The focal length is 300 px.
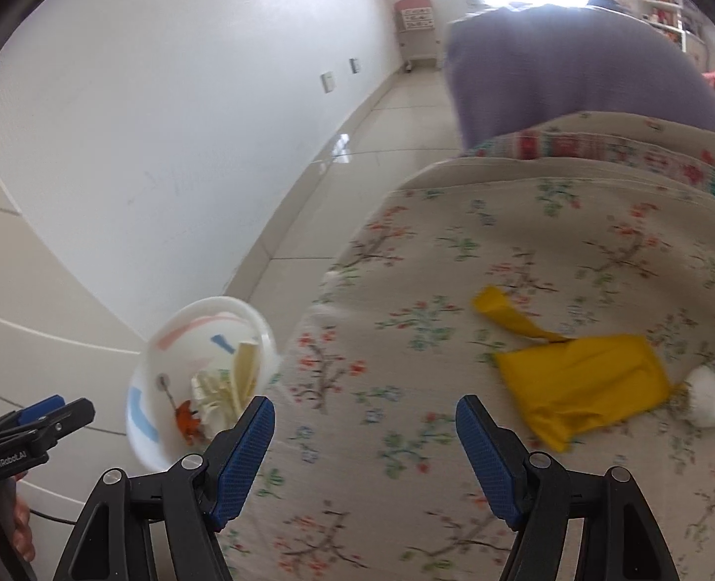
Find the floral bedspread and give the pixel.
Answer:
[413,492]

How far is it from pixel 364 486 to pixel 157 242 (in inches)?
21.92

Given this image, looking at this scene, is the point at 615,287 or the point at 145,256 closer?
the point at 615,287

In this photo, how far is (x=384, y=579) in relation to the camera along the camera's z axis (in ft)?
0.353

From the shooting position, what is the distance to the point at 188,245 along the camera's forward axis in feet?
1.847

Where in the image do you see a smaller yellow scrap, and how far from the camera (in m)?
[503, 310], 0.177 m

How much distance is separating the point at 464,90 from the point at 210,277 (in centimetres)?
61.5

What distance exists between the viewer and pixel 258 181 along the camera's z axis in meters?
0.756

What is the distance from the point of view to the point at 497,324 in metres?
0.188

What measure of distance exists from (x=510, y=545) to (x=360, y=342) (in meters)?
0.162

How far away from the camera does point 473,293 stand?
0.207 metres

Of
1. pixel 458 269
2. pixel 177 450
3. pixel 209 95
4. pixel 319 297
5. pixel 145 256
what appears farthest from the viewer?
pixel 209 95

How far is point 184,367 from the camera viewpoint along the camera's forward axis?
1.058 ft

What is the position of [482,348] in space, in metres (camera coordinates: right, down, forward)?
(0.080, 0.036, 0.181)

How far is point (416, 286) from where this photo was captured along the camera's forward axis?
0.221m

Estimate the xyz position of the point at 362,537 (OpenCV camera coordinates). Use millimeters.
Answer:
(2, 135, 127)

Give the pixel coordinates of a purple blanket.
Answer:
[562,67]

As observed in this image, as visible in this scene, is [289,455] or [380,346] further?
[380,346]

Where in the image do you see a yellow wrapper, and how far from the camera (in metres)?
[582, 384], 0.132 metres

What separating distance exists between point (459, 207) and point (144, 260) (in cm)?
52.8

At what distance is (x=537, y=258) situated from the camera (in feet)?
0.647
